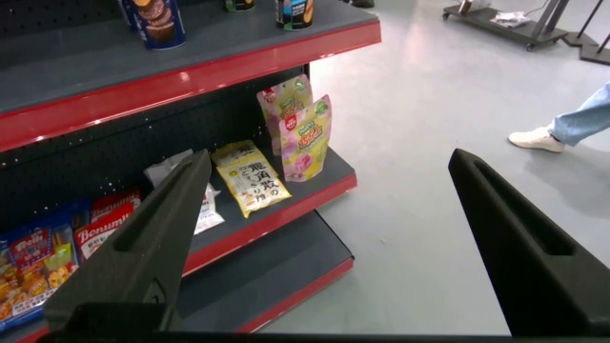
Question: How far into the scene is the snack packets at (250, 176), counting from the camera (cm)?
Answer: Approximately 83.6 cm

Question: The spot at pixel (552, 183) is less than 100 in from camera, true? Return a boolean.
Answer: True

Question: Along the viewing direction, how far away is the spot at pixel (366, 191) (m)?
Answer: Approximately 1.485 m

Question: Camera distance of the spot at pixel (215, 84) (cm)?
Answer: Approximately 45.1 cm

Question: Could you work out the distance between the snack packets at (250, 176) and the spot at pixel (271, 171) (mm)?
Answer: Approximately 58 mm

